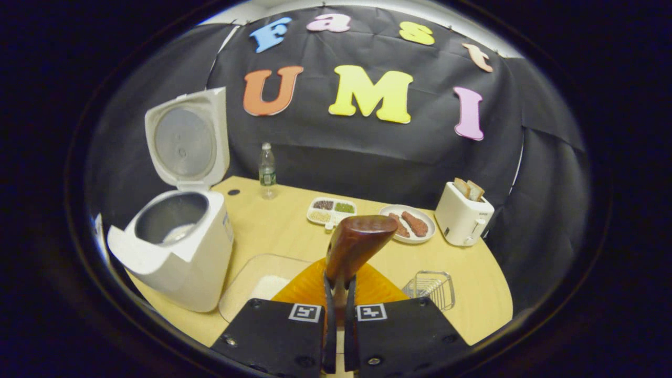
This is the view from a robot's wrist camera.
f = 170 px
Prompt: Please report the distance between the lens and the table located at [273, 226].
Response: about 18.8 inches

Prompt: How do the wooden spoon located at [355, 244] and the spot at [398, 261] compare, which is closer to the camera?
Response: the wooden spoon located at [355, 244]

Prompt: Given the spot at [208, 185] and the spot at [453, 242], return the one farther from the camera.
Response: the spot at [453, 242]

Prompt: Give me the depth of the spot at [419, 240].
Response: about 16.6 inches

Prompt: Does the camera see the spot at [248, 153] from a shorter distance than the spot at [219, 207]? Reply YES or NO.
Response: NO

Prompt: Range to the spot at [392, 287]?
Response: about 3.5 inches

